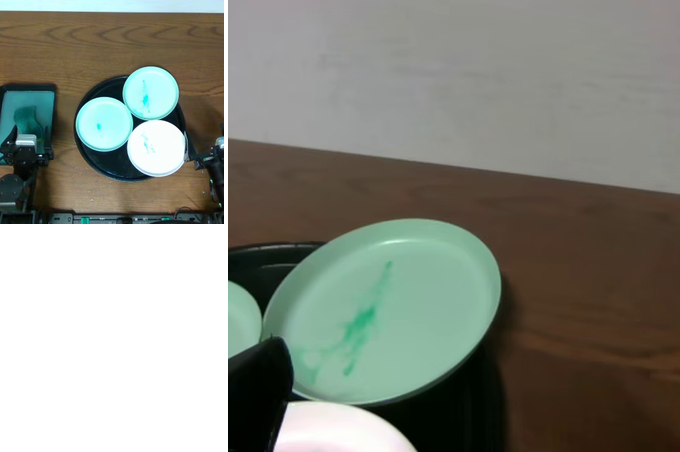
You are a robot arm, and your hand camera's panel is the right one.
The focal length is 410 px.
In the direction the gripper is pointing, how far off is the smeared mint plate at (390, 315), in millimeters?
188 millimeters
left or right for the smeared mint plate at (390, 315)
Left
